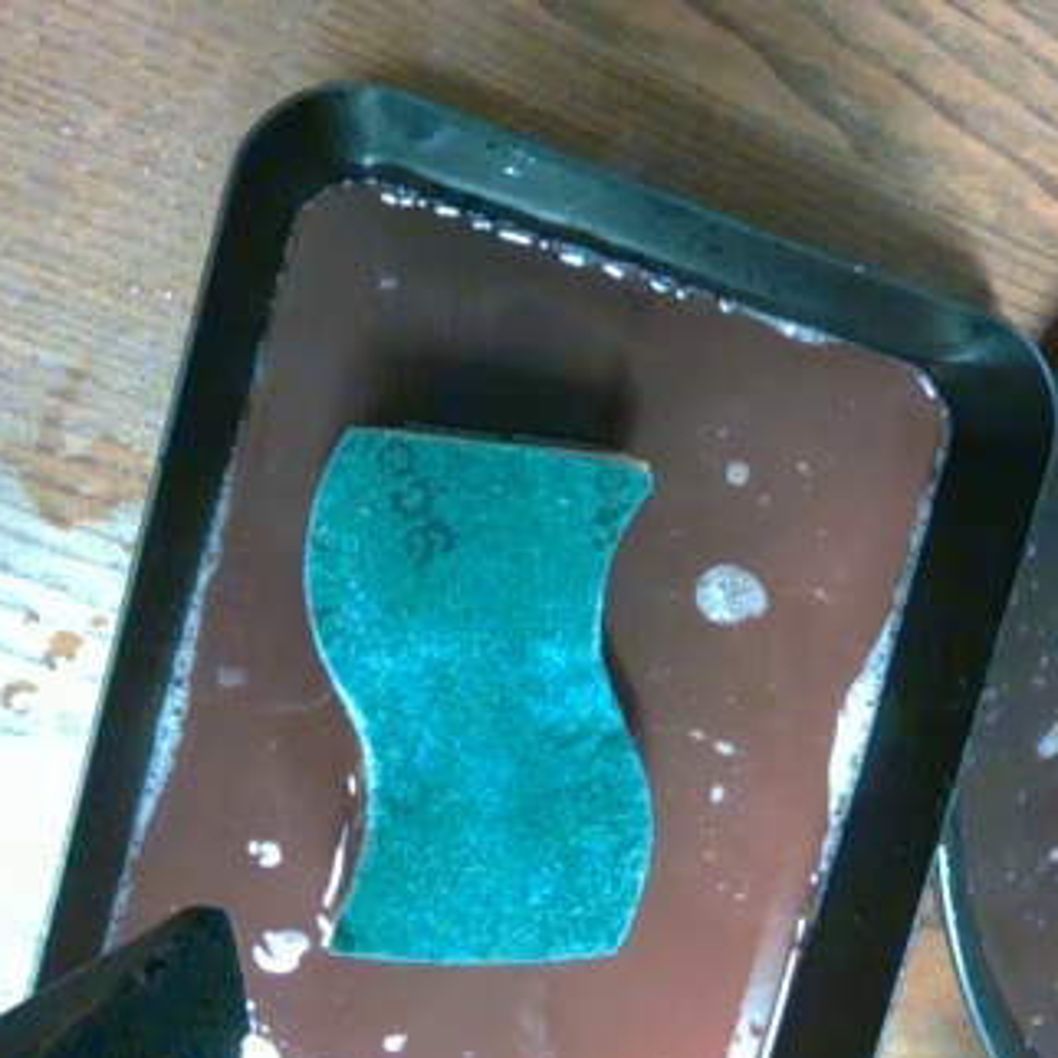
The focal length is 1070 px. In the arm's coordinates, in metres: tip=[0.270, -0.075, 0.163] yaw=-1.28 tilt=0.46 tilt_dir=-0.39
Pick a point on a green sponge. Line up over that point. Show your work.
Green sponge: at (481, 698)
Where the gripper would land: (470, 685)
Error right in the picture ≈ 0.002 m
Error up in the picture ≈ -0.003 m
Picture right, in the arm's axes = (cos(yaw), sin(yaw)) = (cos(-1.28), sin(-1.28)) = (0.287, -0.958)
Picture up, in the arm's axes = (-sin(yaw), cos(yaw)) = (0.958, 0.287)
Move = error right × picture right + error up × picture up = 0.002 × (0.287, -0.958) + (-0.003) × (0.958, 0.287) = (-0.002, -0.003) m
New position = tip + move = (0.270, -0.075) + (-0.002, -0.003) = (0.268, -0.078) m
Length of the move = √((-0.002)² + (-0.003)²) = 0.004 m
Already lined up (within 0.02 m)? 0.004 < 0.02, so yes
